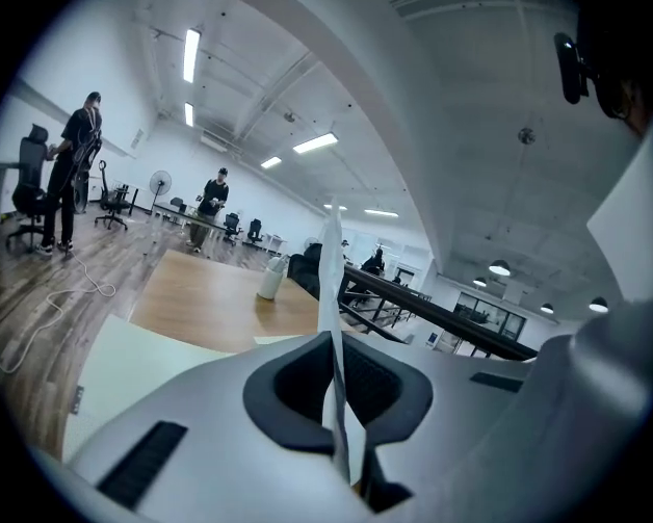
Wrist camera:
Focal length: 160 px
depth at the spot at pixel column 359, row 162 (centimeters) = 343.6
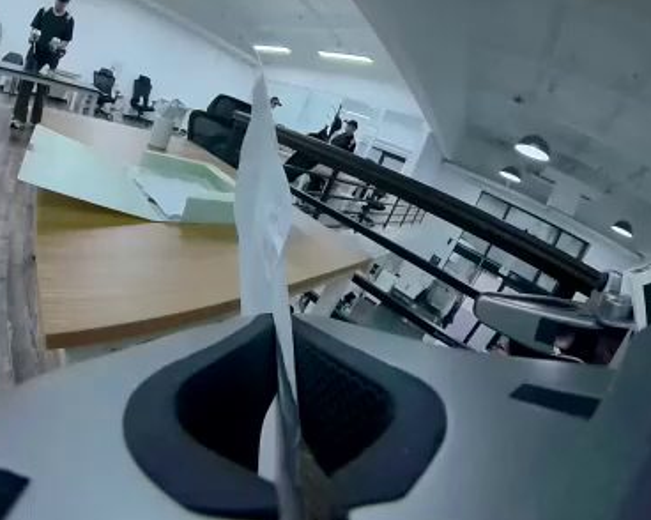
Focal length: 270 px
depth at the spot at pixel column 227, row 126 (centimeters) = 132.8
